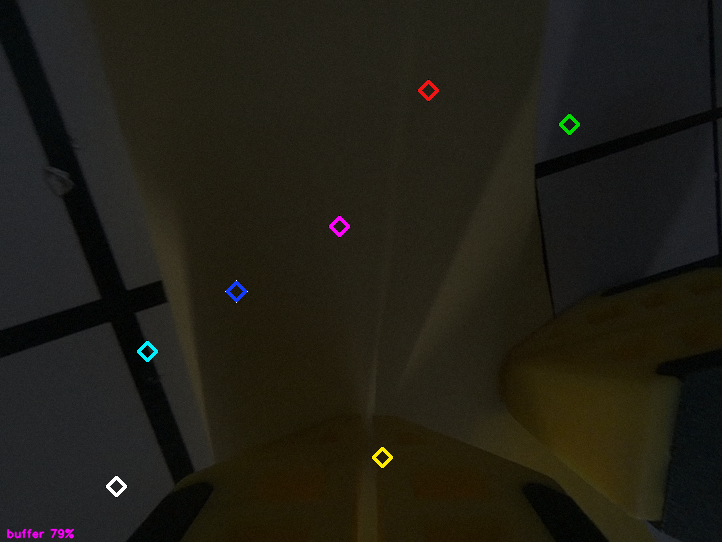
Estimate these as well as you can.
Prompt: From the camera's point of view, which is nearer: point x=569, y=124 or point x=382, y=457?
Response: Point x=382, y=457

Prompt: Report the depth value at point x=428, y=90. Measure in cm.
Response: Approx. 9.5 centimetres

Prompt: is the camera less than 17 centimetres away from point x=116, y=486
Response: Yes

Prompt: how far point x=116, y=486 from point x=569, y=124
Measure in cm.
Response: Approx. 13.4 centimetres

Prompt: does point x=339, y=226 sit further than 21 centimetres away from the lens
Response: No

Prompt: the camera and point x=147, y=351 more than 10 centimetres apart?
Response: No

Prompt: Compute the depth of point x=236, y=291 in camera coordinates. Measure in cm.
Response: Approx. 7.9 centimetres

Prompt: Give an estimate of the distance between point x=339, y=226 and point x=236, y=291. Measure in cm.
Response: Approx. 2.3 centimetres

